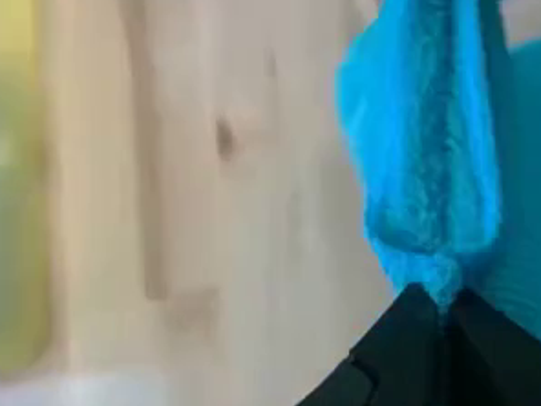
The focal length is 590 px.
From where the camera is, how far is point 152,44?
310mm

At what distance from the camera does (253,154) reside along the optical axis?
27.4cm

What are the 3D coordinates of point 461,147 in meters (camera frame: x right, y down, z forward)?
(0.034, -0.010, 0.103)

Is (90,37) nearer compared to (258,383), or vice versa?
(258,383)

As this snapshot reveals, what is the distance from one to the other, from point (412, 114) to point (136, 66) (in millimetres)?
231

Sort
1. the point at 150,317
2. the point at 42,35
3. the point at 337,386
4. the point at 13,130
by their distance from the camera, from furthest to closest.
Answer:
1. the point at 42,35
2. the point at 13,130
3. the point at 150,317
4. the point at 337,386

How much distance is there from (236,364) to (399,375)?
19.9 cm

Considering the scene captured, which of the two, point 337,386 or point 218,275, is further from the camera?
point 218,275

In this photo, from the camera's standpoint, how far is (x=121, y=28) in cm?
32.1

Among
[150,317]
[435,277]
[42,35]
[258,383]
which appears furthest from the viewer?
[42,35]

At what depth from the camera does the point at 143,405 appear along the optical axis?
275 millimetres

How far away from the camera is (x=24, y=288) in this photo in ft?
0.98

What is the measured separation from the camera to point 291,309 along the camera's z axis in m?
0.25

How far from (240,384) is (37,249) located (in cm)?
12.4

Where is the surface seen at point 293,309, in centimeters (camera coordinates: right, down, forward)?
(1.0, 4.5, 25.2)

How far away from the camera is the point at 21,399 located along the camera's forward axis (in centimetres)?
30.5

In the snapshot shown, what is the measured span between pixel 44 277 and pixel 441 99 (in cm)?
25.3

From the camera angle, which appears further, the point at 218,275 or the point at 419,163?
the point at 218,275

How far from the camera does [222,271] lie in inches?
10.63

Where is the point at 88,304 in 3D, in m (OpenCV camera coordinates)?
(-0.083, 0.048, 0.298)

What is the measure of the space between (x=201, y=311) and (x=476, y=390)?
20.6 centimetres

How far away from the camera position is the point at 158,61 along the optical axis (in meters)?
0.31
